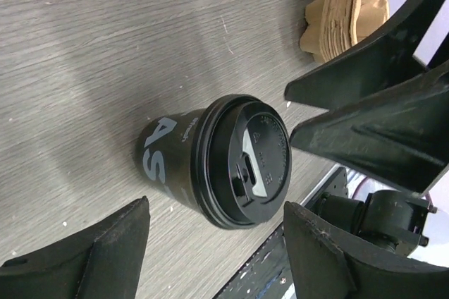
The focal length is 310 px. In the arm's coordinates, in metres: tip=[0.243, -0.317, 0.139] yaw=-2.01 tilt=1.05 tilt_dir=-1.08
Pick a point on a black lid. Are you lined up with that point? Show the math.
Black lid: at (250, 151)
Spot straight below the gripper: (100, 183)
Gap right in the image ≈ 0.048 m
Gap up in the image ≈ 0.026 m
Image right, in the arm's axes = (cos(yaw), sin(yaw)) = (cos(-2.01), sin(-2.01)) = (-0.425, -0.905)
Image up, in the arm's axes = (-sin(yaw), cos(yaw)) = (0.905, -0.425)
Move = gap right × image right + gap up × image up = 0.048 × (-0.425, -0.905) + 0.026 × (0.905, -0.425) = (0.003, -0.054) m
Goal = tip + move = (0.243, -0.317) + (0.003, -0.054) = (0.246, -0.371) m
Distance to move = √(0.003² + (-0.054)²) = 0.054 m
Lined up (within 0.02 m)? 0.054 ≥ 0.02, so no
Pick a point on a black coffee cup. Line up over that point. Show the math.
Black coffee cup: at (213, 151)
Spot straight below the gripper: (100, 183)
Gap right in the image ≈ 0.016 m
Gap up in the image ≈ 0.026 m
Image right, in the arm's axes = (cos(yaw), sin(yaw)) = (cos(-2.01), sin(-2.01)) = (-0.425, -0.905)
Image up, in the arm's axes = (-sin(yaw), cos(yaw)) = (0.905, -0.425)
Move = gap right × image right + gap up × image up = 0.016 × (-0.425, -0.905) + 0.026 × (0.905, -0.425) = (0.017, -0.026) m
Goal = tip + move = (0.243, -0.317) + (0.017, -0.026) = (0.260, -0.343) m
Distance to move = √(0.017² + (-0.026)²) = 0.031 m
Lined up before the move (within 0.02 m)? 0.031 ≥ 0.02, so no
